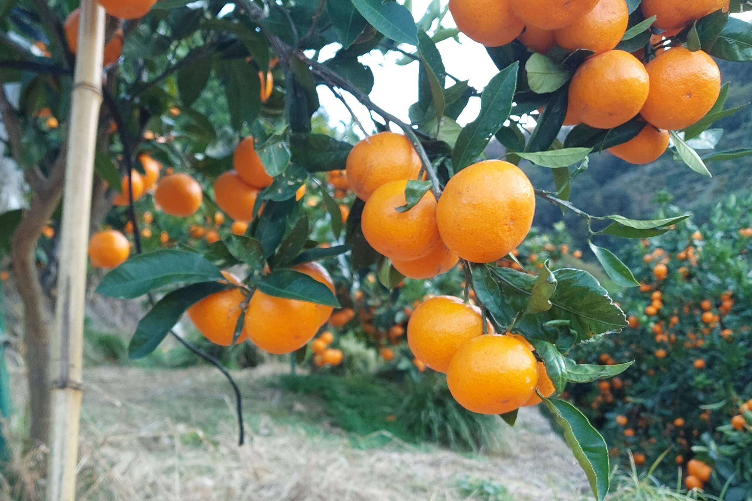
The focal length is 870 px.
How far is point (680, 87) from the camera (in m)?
0.554
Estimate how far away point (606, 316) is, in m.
0.501
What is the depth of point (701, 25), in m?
0.567
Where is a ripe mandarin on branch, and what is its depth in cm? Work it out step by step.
Pixel: (485, 210)
Endpoints: (454, 251), (518, 168)
Span in pixels = √((518 − 454)² + (251 − 168)²) = 105 px
Actual span ≈ 5.9 cm
Distance = focal length × actual span ÷ span in pixels = 870 × 5.9 ÷ 105 = 48.9 cm
